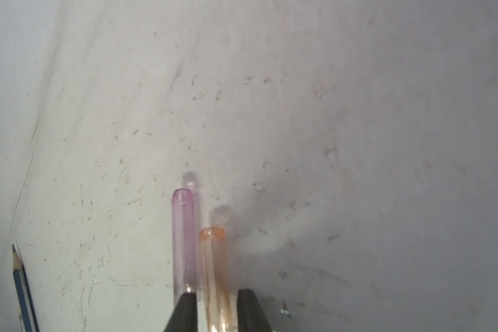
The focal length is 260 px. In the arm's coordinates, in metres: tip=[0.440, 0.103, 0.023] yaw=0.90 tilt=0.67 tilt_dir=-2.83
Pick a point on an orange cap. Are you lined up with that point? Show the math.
Orange cap: pixel (214, 261)
Going straight down, the gripper lands at: (222, 300)
Error right in the picture ≈ -0.004 m
Error up in the picture ≈ 0.013 m
Picture right, in the arm's axes = (cos(yaw), sin(yaw)) = (cos(0.90), sin(0.90)) = (0.622, 0.783)
Picture up, in the arm's axes = (-sin(yaw), cos(yaw)) = (-0.783, 0.622)
Move = error right × picture right + error up × picture up = -0.004 × (0.622, 0.783) + 0.013 × (-0.783, 0.622) = (-0.013, 0.005) m
Goal = tip + move = (0.440, 0.103) + (-0.013, 0.005) = (0.427, 0.108) m
Length of the move = √((-0.013)² + 0.005²) = 0.014 m
Lined up (within 0.02 m)? 0.014 < 0.02, so yes
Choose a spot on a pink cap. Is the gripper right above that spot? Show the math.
Pink cap: pixel (184, 237)
Going straight down, the gripper lands at: (222, 300)
Error right in the picture ≈ -0.019 m
Error up in the picture ≈ 0.019 m
Picture right, in the arm's axes = (cos(yaw), sin(yaw)) = (cos(0.90), sin(0.90)) = (0.622, 0.783)
Picture up, in the arm's axes = (-sin(yaw), cos(yaw)) = (-0.783, 0.622)
Move = error right × picture right + error up × picture up = -0.019 × (0.622, 0.783) + 0.019 × (-0.783, 0.622) = (-0.027, -0.003) m
Goal = tip + move = (0.440, 0.103) + (-0.027, -0.003) = (0.413, 0.100) m
Length of the move = √((-0.027)² + (-0.003)²) = 0.027 m
Lined up (within 0.02 m)? 0.027 ≥ 0.02, so no
